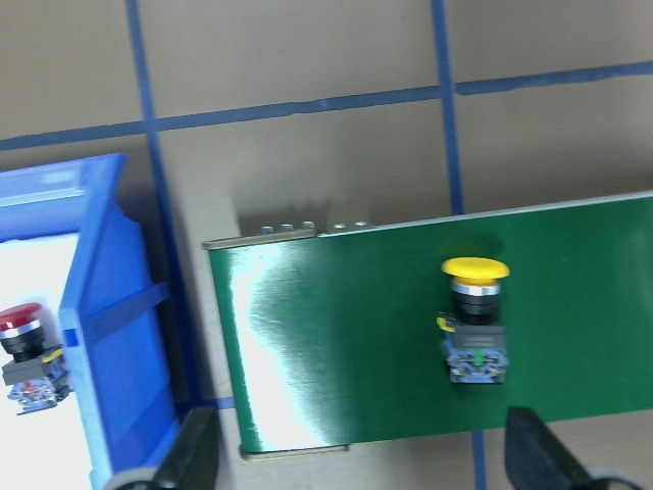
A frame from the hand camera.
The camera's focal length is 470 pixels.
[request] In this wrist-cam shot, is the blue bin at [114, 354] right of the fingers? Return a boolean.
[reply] false
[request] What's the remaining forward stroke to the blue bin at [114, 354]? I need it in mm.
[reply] 134 millimeters
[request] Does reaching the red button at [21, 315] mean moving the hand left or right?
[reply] left
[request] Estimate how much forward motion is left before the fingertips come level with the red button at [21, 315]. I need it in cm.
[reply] 18.4 centimeters
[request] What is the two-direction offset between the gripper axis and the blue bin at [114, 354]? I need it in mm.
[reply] left 148 millimeters, then down 26 millimeters
